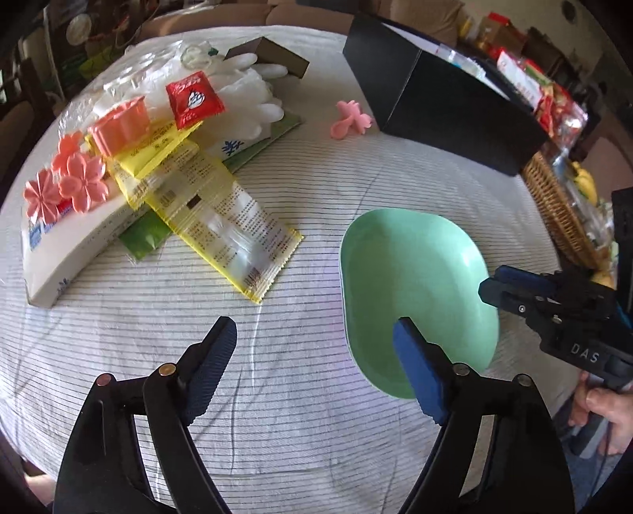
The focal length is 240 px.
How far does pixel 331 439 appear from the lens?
11.6 cm

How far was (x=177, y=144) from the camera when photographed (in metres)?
0.132

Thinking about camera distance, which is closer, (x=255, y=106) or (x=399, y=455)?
(x=399, y=455)

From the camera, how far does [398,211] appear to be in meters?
0.172

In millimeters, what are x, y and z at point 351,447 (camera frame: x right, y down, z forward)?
(23, 118, 115)

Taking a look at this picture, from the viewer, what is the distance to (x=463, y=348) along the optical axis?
0.498 ft

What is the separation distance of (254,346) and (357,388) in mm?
68

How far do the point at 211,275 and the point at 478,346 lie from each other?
201 millimetres

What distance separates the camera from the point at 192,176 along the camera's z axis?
5.84 inches

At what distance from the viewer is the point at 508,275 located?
0.388 feet

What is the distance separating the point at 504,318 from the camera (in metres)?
0.177

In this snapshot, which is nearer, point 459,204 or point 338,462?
point 338,462

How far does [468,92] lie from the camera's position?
195 millimetres

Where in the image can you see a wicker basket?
[562, 214]

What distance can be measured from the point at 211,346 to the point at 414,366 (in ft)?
0.252

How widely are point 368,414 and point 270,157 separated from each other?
21.3 cm

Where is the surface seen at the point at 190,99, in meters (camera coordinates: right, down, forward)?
(-0.092, -0.116, 0.137)

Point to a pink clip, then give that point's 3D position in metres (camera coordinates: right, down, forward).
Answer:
(352,115), at (0.041, -0.149, 0.228)

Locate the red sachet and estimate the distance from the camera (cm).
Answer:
[194,99], 13.7 cm

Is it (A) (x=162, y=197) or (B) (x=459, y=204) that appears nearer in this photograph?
(A) (x=162, y=197)
